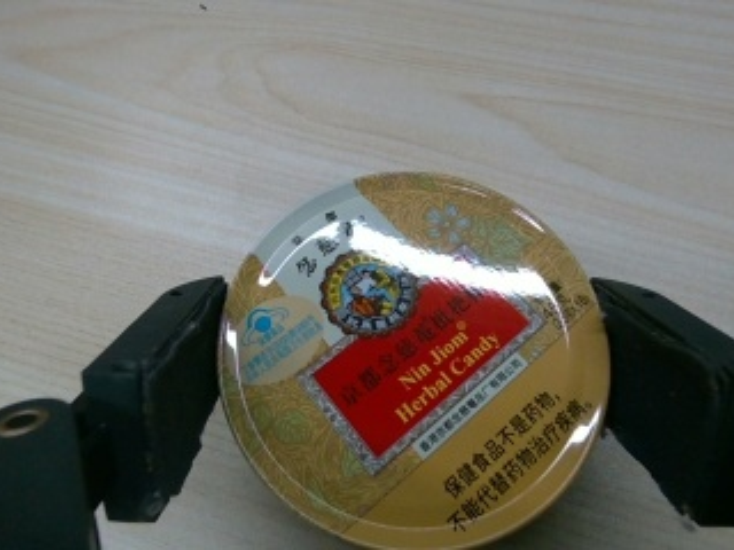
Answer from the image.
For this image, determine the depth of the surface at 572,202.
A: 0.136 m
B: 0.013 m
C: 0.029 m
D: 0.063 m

A

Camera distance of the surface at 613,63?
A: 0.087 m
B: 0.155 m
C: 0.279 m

B

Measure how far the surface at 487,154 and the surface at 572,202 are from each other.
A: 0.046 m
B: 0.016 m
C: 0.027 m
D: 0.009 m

C

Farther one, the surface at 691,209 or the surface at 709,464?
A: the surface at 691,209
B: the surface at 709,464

A

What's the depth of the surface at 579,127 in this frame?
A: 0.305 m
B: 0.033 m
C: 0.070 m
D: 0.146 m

D

